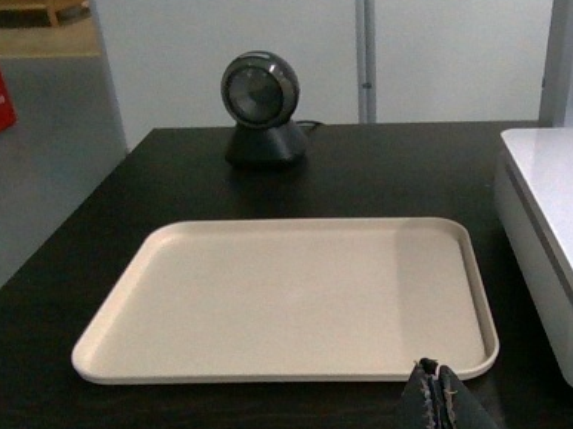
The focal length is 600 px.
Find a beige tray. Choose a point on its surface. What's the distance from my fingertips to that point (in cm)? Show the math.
Where the fingertips would meet: at (429, 386), depth: about 10.0 cm
Beige tray: at (301, 298), depth: about 49.6 cm
Forward = object depth - fingertip depth = 49.6 - 10.0 = 39.6 cm
Right of the fingertips: about -7.2 cm
Down from the fingertips: about 1.6 cm
Total distance = sqrt(forward^2 + right^2 + down^2) = sqrt(39.6^2 + (-7.2)^2 + 1.6^2) = 40.3 cm
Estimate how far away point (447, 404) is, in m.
0.087
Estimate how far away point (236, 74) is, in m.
0.697
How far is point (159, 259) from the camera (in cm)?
55.4
